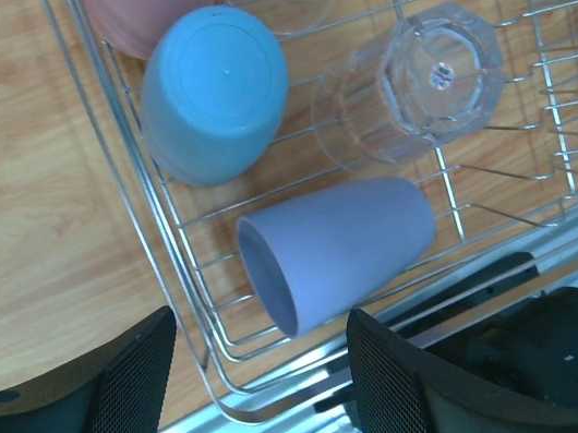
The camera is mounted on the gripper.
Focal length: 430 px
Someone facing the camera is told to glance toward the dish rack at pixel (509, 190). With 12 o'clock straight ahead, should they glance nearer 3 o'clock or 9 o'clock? 9 o'clock
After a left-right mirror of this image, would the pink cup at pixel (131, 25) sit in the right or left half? Right
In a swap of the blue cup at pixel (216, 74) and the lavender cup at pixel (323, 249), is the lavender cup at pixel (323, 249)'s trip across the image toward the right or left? Left
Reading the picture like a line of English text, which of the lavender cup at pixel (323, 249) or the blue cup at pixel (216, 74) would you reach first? The blue cup
